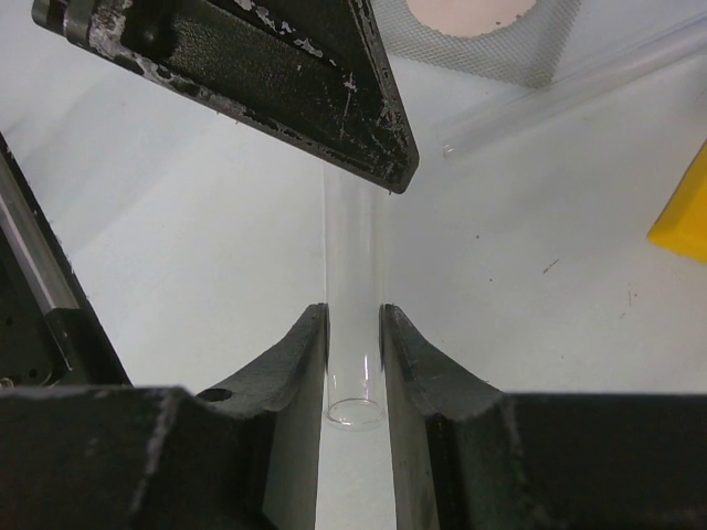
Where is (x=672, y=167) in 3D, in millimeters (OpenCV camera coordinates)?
(155, -50, 211)

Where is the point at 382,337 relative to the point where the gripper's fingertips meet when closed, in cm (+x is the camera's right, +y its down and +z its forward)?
(1.0, 0.8, 0.4)

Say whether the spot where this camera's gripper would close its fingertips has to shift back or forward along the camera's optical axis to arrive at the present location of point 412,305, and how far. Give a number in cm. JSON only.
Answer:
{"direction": "forward", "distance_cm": 8.2}

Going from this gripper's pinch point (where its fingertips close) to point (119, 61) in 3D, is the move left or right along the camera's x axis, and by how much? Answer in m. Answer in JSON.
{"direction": "left", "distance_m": 0.046}

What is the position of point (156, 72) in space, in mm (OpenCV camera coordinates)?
(-41, -40, 87)

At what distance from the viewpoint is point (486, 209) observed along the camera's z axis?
22.9 cm

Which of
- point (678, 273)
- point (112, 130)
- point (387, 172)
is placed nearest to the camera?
point (387, 172)

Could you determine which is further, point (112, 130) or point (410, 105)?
point (112, 130)

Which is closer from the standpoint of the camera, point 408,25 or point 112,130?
point 408,25

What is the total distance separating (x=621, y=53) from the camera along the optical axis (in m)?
0.224

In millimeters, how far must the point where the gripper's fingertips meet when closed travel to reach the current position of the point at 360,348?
12

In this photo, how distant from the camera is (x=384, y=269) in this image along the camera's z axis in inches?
9.34

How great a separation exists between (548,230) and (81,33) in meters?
0.206

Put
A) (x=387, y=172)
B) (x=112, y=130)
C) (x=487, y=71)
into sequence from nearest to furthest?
(x=387, y=172) → (x=487, y=71) → (x=112, y=130)

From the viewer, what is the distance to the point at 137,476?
31 mm

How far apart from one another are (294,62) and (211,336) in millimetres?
195

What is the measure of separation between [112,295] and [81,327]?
0.032m

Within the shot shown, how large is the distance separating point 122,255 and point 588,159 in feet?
0.925

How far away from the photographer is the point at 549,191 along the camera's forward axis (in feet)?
0.732

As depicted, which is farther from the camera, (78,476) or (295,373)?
(295,373)

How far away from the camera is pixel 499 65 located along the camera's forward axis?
0.237 m

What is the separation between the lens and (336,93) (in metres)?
0.104

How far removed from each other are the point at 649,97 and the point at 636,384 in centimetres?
14.4

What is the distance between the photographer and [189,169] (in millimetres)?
275

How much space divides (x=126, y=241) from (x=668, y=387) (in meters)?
0.315

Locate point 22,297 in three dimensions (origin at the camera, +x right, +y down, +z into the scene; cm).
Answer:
(-22.1, 2.0, 28.0)

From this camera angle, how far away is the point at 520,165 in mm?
228
